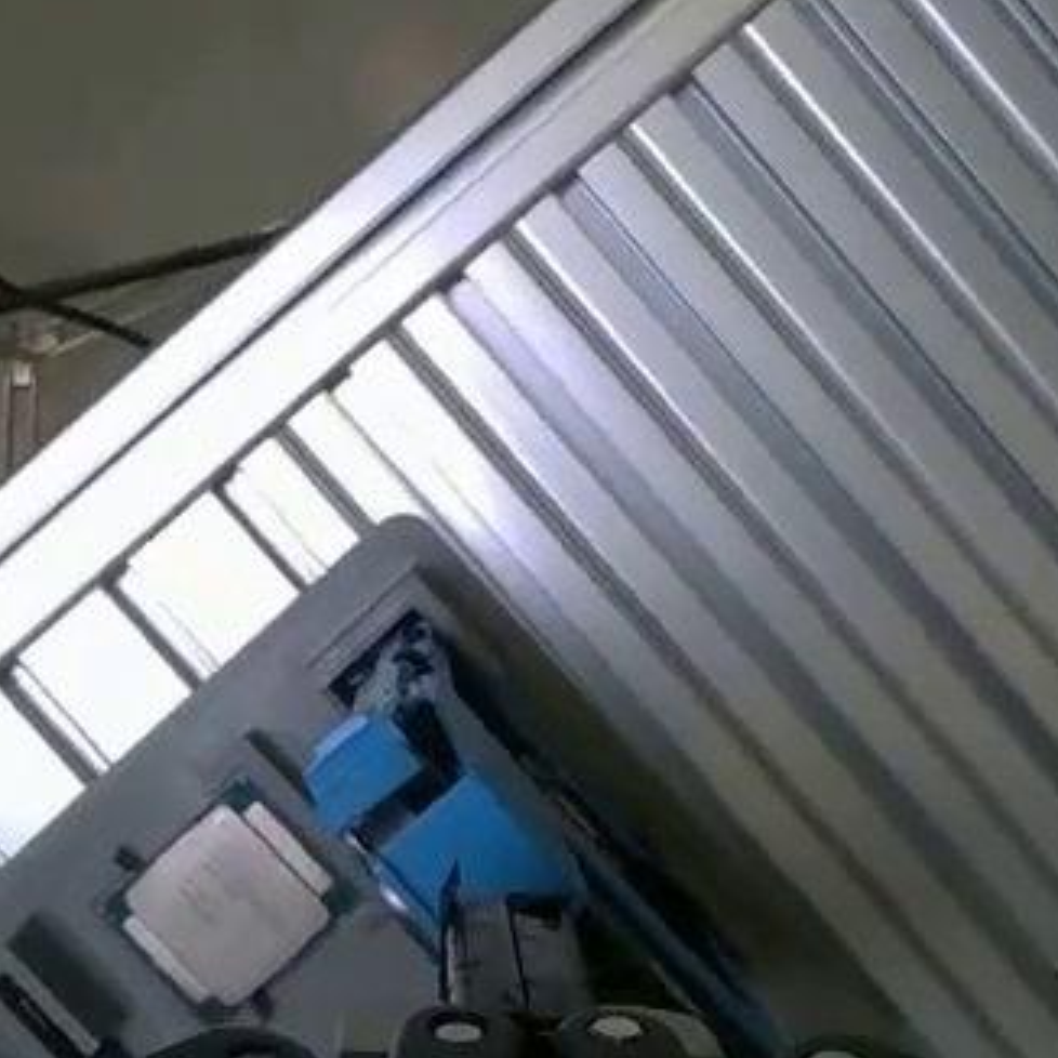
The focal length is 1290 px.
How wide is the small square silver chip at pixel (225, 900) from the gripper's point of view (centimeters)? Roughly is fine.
Looks like 5 centimeters.

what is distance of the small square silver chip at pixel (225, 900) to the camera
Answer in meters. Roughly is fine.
Depth: 0.33 meters.

